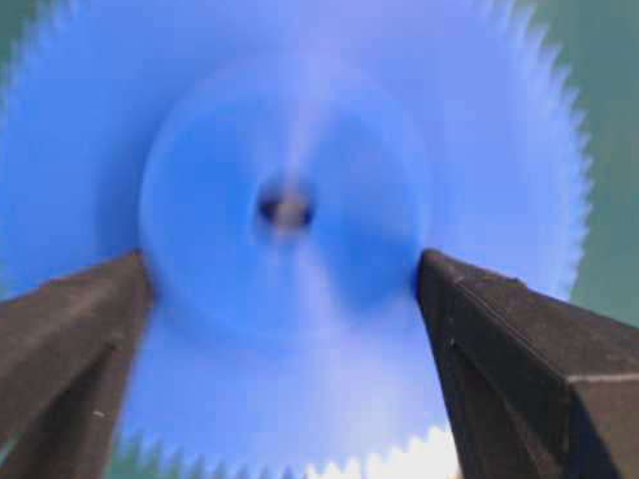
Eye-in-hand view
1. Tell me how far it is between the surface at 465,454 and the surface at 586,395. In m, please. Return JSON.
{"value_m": 0.051}
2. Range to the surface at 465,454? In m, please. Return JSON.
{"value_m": 0.141}
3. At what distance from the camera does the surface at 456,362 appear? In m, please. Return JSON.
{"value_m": 0.144}
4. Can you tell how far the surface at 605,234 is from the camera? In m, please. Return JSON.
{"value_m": 0.228}
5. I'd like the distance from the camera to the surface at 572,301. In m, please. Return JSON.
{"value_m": 0.233}
